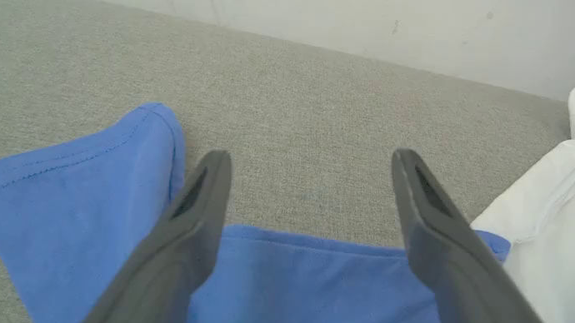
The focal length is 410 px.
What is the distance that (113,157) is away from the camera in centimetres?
23.5

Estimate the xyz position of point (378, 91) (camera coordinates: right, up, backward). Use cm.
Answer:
(8.0, 6.1, -35.7)

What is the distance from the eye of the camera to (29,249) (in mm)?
194

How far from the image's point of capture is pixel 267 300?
0.514ft

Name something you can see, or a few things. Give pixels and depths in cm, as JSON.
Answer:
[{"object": "garment", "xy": [312, 321], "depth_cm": 15.9}]

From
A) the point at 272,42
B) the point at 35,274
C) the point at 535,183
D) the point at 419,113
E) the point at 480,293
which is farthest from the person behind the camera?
the point at 272,42

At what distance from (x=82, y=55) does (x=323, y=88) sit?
191mm

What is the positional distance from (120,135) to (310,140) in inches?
4.53

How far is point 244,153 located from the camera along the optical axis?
0.258 metres

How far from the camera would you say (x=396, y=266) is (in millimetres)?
171

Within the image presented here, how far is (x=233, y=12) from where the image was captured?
22.84 inches

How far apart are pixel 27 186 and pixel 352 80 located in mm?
251

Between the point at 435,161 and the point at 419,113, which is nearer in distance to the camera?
the point at 435,161

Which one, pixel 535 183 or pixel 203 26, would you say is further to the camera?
pixel 203 26

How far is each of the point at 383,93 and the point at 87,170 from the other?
23.6 centimetres

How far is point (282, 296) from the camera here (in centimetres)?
15.8

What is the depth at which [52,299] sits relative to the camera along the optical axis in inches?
7.11

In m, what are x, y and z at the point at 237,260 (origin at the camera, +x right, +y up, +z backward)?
(-0.018, -0.035, -0.156)
